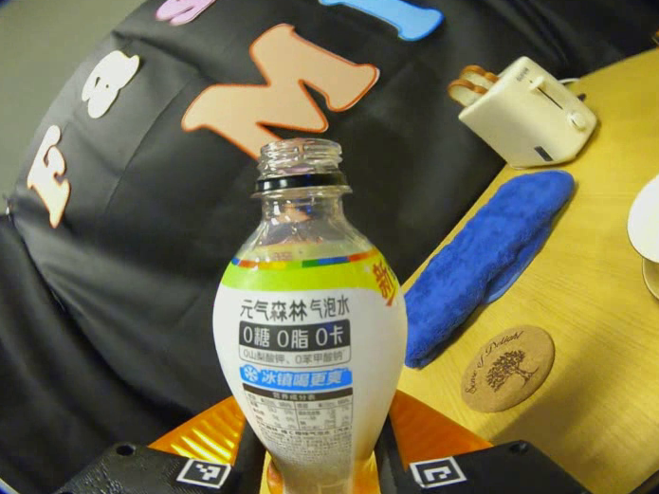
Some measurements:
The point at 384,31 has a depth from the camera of 49.7 centimeters.
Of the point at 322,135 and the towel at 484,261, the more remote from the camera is the point at 322,135.
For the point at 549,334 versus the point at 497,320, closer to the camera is the point at 549,334.
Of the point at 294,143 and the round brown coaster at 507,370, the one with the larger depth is the round brown coaster at 507,370.
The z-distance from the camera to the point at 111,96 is 49.9 centimeters.
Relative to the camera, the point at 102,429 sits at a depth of 41.2 centimeters.
